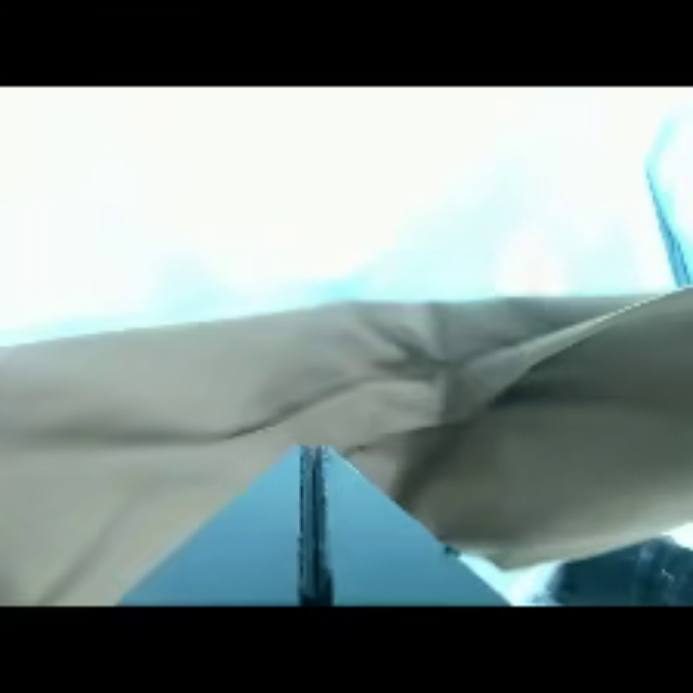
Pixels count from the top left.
Who's farther from the camera here, the spot at pixel (x=443, y=255) or the spot at pixel (x=654, y=187)?

spot at pixel (x=654, y=187)

Need depth of the spot at pixel (x=629, y=279) from the camera. Use meters.

0.756

Please report how much more distance separates the camera from the spot at pixel (x=369, y=416) than from the spot at pixel (x=75, y=143). Use meters.

0.138

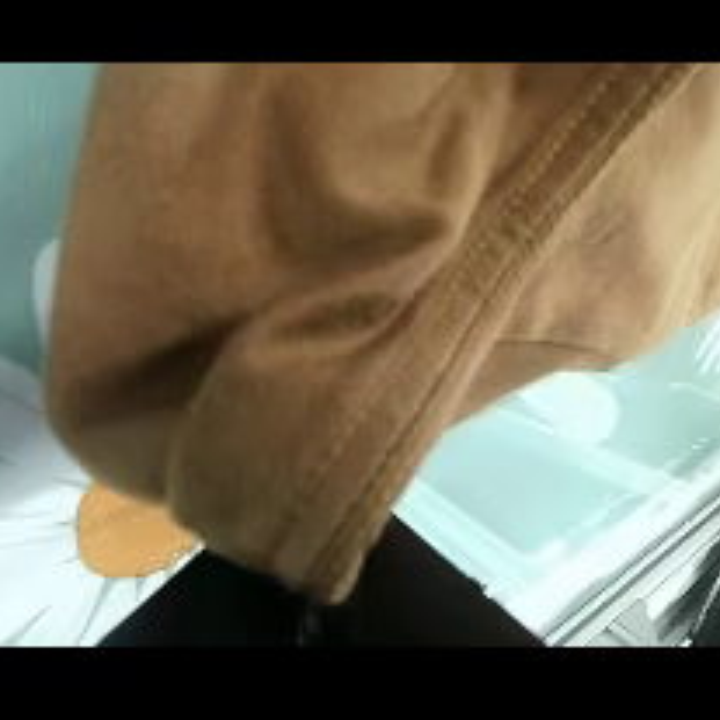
Who's farther from the camera here, the spot at pixel (x=572, y=516) or the spot at pixel (x=64, y=259)?

spot at pixel (x=572, y=516)

Need depth of the spot at pixel (x=81, y=311) from the camera. Use meters.

0.126

Please report how much more distance separates the camera from the spot at pixel (x=624, y=547) than from the spot at pixel (x=596, y=415). Use meters.

0.116

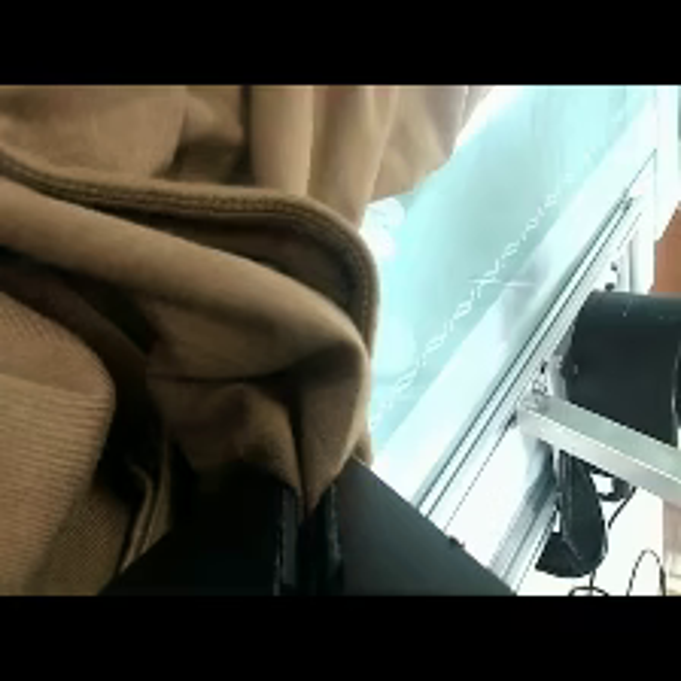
Who's farther from the camera here, the spot at pixel (x=603, y=226) or the spot at pixel (x=639, y=421)?

spot at pixel (x=603, y=226)

Need depth of the spot at pixel (x=530, y=293) from the camera. Use meters.

0.489

